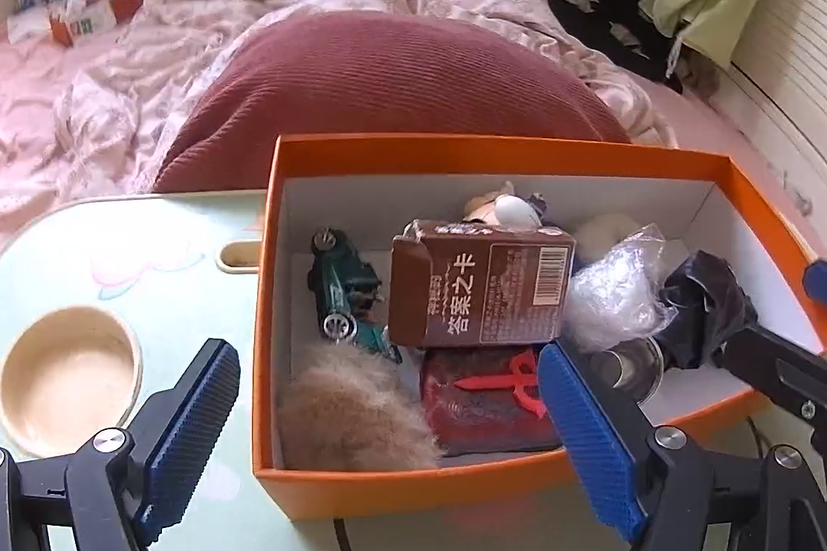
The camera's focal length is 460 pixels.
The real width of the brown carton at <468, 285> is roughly 4.2 centimeters.
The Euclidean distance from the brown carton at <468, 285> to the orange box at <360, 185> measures 6.6 centimeters.
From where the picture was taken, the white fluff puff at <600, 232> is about 20.5 centimeters away.
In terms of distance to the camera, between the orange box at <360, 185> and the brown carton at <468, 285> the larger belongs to the orange box.
